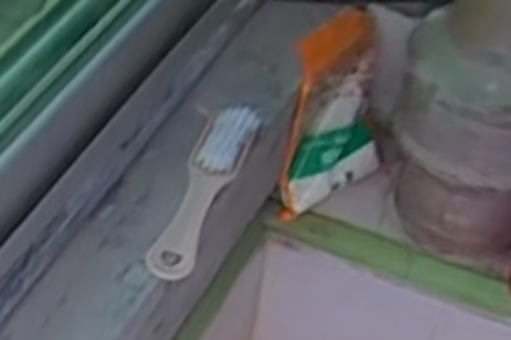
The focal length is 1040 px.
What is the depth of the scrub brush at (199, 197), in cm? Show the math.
Opposite edges: (243, 105), (159, 279)
Actual size parallel to the image plane ≈ 13.1 cm
Apparent size = √((243 − 159)² + (279 − 105)²) = 193 px
Distance = focal length × actual size / apparent size = 1040 × 13.1 / 193 = 70.6 cm
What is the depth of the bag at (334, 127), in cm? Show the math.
Opposite edges: (366, 9), (282, 219)
Actual size parallel to the image plane ≈ 18.3 cm
Apparent size = √((366 − 282)² + (219 − 9)²) = 226 px
Distance = focal length × actual size / apparent size = 1040 × 18.3 / 226 = 84.2 cm
